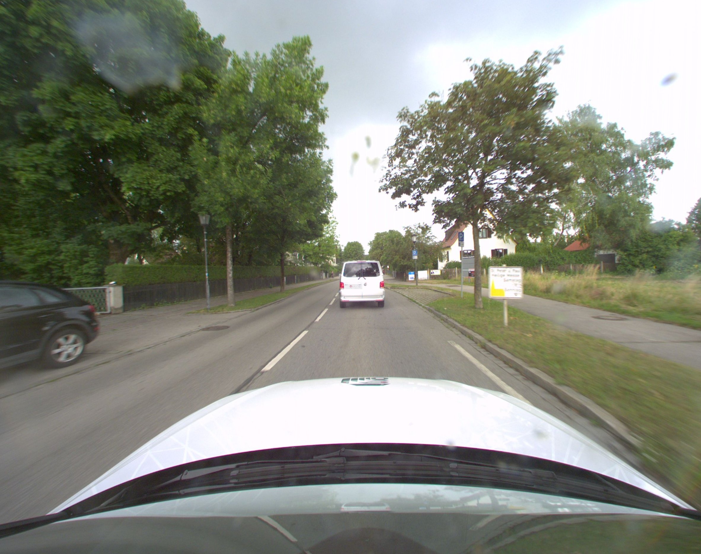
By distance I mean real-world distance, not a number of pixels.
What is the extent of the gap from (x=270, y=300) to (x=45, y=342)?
11.0 m

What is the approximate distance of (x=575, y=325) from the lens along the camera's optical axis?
6942 mm

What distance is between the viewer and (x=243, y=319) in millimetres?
10445

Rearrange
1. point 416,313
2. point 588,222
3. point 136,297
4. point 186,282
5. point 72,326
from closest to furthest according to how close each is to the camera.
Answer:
1. point 72,326
2. point 416,313
3. point 136,297
4. point 186,282
5. point 588,222

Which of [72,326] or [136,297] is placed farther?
[136,297]

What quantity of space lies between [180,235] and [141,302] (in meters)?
8.15

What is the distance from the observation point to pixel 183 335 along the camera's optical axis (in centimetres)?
795

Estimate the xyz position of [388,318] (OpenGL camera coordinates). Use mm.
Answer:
(1220, -1308, -9274)

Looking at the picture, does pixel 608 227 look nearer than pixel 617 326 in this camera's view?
No

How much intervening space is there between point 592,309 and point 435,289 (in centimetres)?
977

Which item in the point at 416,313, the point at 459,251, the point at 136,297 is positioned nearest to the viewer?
the point at 416,313

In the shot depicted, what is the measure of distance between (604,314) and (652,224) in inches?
1108

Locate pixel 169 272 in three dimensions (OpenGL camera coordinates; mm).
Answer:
(-9235, 236, -15043)

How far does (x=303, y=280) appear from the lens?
4063cm

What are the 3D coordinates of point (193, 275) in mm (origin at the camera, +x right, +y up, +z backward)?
(-9050, 76, -17040)

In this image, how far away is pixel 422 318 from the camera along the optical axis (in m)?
9.07

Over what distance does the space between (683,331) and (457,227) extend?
6.70 metres

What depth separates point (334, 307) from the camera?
12.2 meters

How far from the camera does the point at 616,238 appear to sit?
86.8 ft

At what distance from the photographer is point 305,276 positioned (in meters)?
41.7

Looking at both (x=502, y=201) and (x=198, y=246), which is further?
(x=198, y=246)

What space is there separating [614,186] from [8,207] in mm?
43720

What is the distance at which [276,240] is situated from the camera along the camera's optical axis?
25913mm
